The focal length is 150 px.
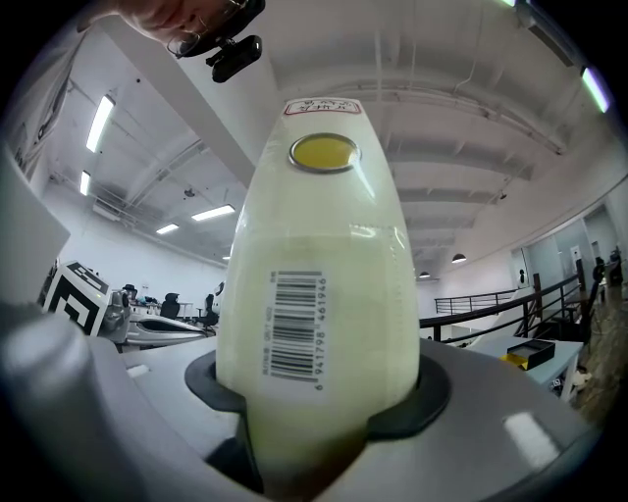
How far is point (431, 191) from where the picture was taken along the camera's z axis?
333.3 centimetres

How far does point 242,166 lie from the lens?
0.996 meters

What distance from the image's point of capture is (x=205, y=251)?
6056 millimetres

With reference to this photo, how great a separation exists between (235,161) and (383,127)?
2361mm

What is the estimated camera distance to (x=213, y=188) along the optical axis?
311.3cm

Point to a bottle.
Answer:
[320,284]

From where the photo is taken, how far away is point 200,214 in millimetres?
2793

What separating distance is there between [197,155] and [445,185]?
5.725m

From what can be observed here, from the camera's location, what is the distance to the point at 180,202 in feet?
11.050

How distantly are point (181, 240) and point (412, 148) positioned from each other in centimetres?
796.2

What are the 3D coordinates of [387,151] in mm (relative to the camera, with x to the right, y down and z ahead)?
(1360, -1927, 2284)

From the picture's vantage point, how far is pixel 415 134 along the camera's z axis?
73.17 inches

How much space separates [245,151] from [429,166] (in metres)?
3.642

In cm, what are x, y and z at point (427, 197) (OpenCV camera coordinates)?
(312.1, -157.9, 337.6)

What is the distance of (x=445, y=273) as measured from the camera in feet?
18.541
